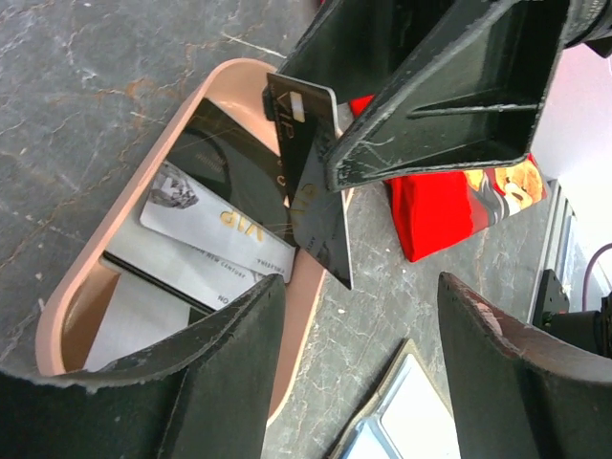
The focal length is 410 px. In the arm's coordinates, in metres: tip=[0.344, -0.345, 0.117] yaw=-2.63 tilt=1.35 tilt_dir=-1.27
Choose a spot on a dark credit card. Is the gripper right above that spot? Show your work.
Dark credit card: pixel (303, 100)
Spot straight below the gripper: (223, 320)
Gap right in the image ≈ -0.031 m (as if seen from straight overhead; perspective puts the point's pixel right of the landing spot)
Gap up in the image ≈ 0.061 m
Image right, in the arm's axes = (cos(yaw), sin(yaw)) = (cos(-2.63), sin(-2.63)) = (-0.872, -0.490)
Image up, in the arm's axes = (-sin(yaw), cos(yaw)) = (0.490, -0.872)
Move = gap right * image right + gap up * image up = -0.031 * (-0.872, -0.490) + 0.061 * (0.490, -0.872) = (0.057, -0.038) m
Goal = tip + move = (0.344, -0.345) + (0.057, -0.038) = (0.401, -0.383) m
Distance to move = sqrt(0.057^2 + (-0.038)^2) = 0.069 m
Lined up (within 0.02 m)? 0.069 >= 0.02, so no
